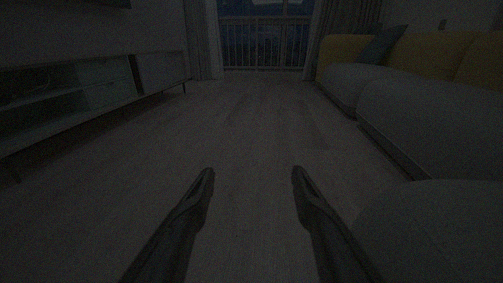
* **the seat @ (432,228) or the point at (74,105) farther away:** the point at (74,105)
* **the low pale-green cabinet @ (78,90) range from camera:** 1.22 metres
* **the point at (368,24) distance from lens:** 3.25 metres
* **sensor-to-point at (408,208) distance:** 0.29 metres
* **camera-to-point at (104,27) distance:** 1.71 metres
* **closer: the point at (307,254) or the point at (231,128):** the point at (307,254)
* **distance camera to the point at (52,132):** 1.03 metres
